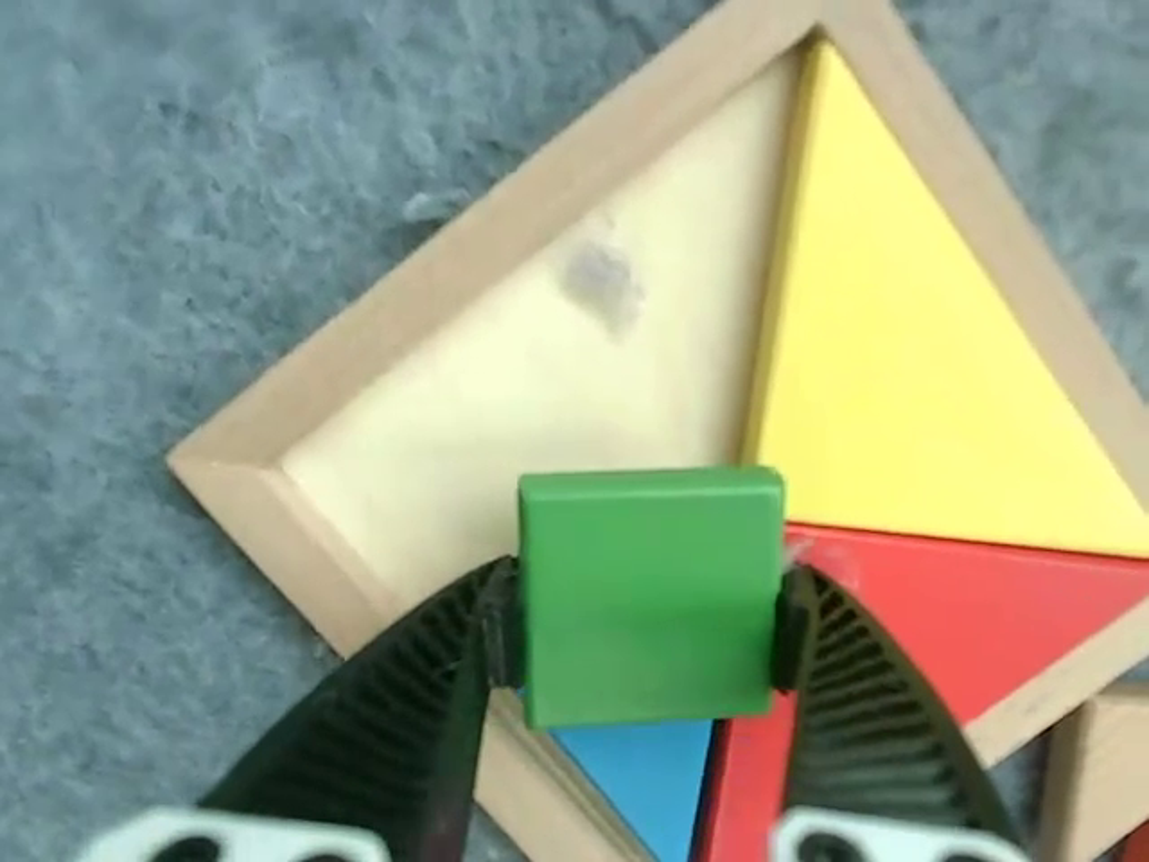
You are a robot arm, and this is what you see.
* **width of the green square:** 3 cm
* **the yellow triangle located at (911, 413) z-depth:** 12 cm
